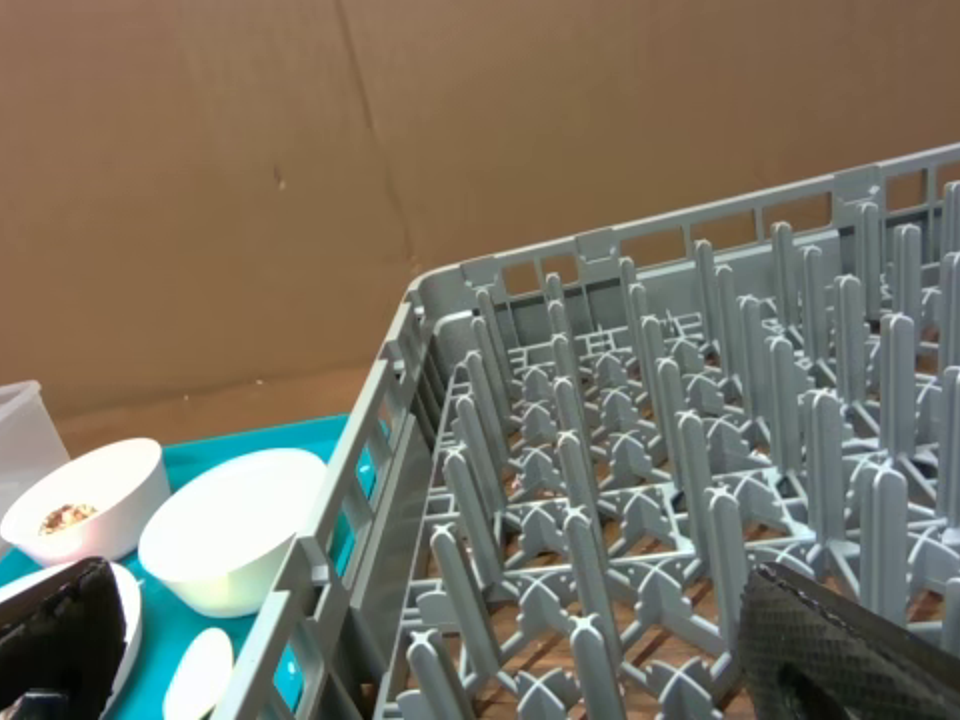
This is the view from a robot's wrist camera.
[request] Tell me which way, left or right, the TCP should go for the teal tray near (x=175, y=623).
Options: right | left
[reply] left
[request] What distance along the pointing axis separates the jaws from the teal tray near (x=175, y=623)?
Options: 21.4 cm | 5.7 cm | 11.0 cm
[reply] 21.4 cm
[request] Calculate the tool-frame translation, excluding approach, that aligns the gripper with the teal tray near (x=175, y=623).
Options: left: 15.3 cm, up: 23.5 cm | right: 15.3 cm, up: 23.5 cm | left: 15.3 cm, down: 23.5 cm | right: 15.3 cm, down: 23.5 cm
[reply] left: 15.3 cm, down: 23.5 cm
